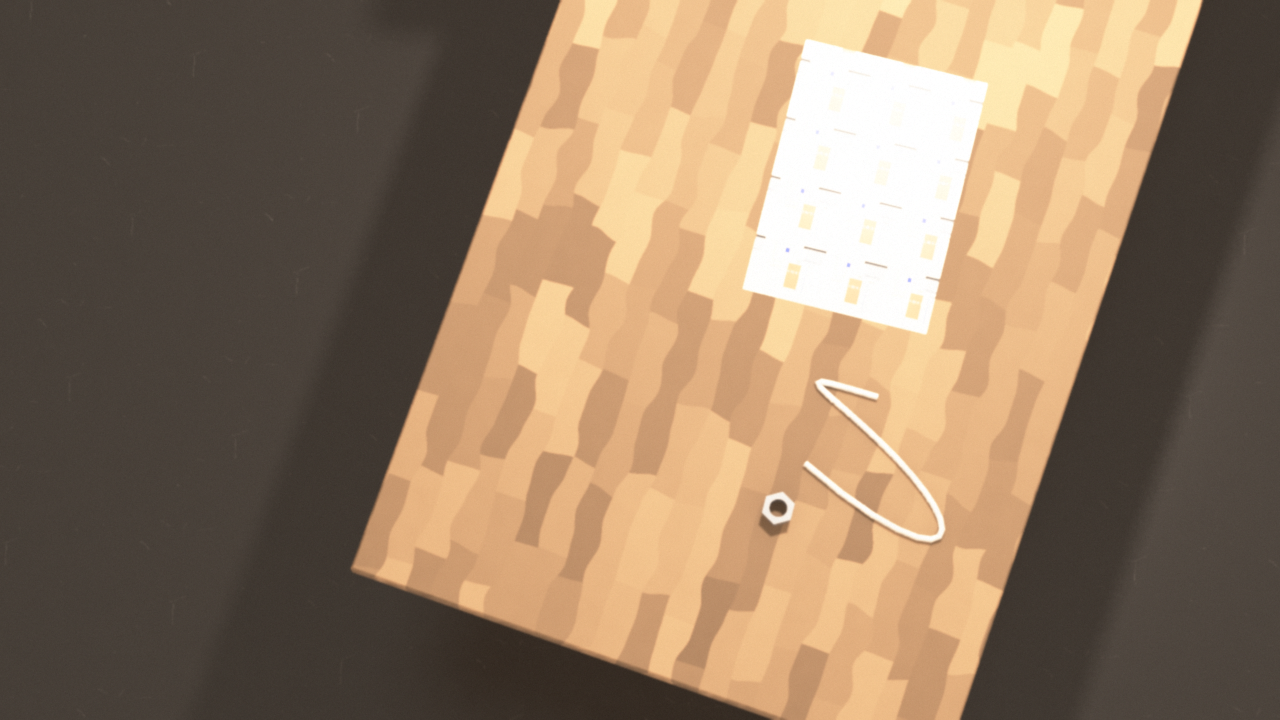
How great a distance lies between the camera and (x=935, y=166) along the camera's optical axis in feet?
15.458

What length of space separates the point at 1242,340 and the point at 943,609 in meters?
0.892

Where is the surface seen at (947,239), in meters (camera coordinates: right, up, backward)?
(0.344, 0.135, -4.695)

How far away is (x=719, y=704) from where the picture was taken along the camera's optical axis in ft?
17.203

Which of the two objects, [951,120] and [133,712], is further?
[133,712]

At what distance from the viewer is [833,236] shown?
4.696 metres

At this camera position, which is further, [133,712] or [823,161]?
[133,712]

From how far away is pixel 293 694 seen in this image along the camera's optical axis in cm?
524.6

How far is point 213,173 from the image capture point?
17.643 ft

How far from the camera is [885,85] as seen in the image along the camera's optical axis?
15.518ft

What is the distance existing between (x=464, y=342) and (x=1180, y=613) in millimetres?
1109

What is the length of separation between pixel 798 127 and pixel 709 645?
595 millimetres

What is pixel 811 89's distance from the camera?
472.9 centimetres

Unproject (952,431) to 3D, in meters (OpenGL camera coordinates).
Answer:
(0.347, -0.079, -4.653)

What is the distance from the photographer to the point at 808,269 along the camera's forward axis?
4688 mm

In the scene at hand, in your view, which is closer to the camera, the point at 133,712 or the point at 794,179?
the point at 794,179

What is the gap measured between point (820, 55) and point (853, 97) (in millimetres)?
61

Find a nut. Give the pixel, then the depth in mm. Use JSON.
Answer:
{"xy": [782, 499], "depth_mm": 4620}
